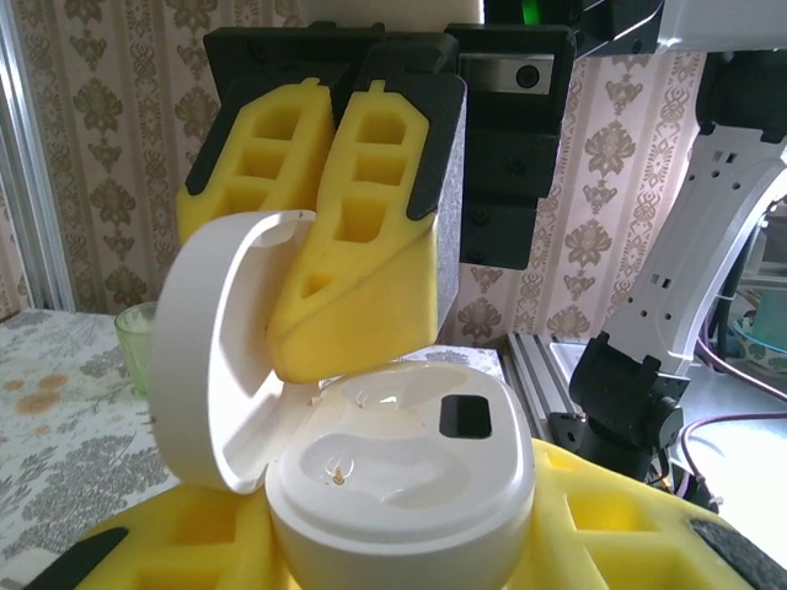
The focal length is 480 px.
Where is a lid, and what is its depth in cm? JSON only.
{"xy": [215, 350], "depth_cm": 6.2}
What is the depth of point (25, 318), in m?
0.684
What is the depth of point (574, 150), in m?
0.652
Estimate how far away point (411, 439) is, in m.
0.073
